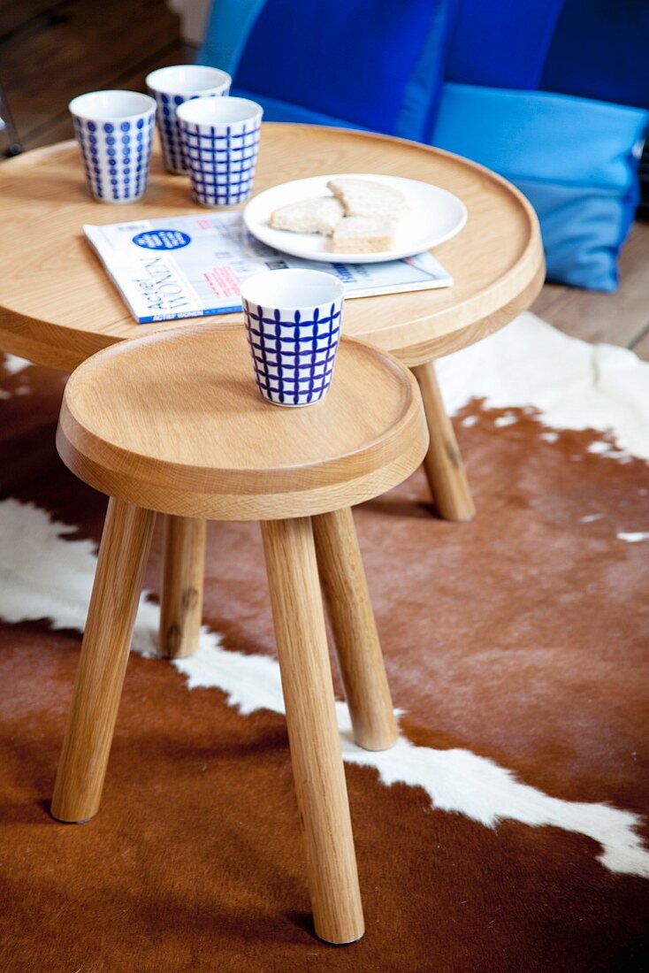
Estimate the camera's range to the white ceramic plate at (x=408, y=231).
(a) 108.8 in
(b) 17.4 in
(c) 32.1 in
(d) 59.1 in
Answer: d
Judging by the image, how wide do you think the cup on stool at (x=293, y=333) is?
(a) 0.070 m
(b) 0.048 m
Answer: a
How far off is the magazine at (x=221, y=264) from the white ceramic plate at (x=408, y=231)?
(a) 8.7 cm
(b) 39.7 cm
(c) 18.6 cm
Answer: c
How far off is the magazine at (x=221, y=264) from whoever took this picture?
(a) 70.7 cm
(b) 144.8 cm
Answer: b
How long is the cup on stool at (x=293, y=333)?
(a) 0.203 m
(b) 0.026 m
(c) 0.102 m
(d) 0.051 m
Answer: c
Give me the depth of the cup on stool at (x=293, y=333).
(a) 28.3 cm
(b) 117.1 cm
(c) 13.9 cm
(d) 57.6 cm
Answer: b
